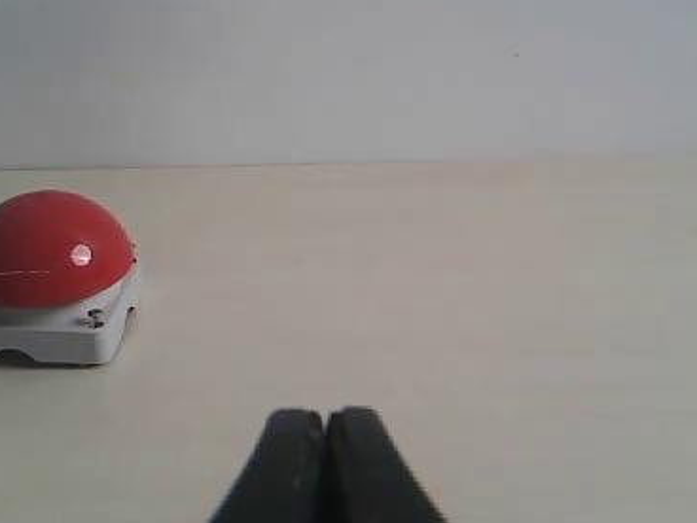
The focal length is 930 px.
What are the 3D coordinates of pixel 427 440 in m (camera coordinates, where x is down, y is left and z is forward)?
(0.080, -0.035, 0.425)

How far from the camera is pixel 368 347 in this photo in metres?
0.488

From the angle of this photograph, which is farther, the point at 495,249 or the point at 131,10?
the point at 131,10

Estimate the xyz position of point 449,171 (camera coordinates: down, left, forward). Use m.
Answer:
(-0.065, -0.073, 0.673)

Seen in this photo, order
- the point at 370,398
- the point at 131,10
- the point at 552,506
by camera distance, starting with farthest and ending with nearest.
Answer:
the point at 131,10, the point at 370,398, the point at 552,506

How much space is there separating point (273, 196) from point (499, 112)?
0.567 ft

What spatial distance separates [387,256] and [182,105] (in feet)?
0.687

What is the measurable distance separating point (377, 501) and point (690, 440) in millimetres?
365

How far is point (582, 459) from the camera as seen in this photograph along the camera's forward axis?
0.413 meters

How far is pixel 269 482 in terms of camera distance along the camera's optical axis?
96mm

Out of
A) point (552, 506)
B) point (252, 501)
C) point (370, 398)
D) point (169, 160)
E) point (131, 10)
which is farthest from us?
point (169, 160)

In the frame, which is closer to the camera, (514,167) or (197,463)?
(197,463)

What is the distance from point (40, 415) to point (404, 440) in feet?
0.570

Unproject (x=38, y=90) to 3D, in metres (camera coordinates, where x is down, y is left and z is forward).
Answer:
(-0.125, 0.226, 0.671)

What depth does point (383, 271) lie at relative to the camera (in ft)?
1.824

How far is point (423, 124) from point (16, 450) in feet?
1.225

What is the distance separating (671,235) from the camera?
0.581m

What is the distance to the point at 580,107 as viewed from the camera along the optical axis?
2.187ft

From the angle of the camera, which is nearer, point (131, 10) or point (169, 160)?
point (131, 10)

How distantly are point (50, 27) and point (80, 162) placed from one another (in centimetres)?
10.5

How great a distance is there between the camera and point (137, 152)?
2.283 ft

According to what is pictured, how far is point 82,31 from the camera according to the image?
646mm

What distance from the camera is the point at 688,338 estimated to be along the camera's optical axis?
1.604ft
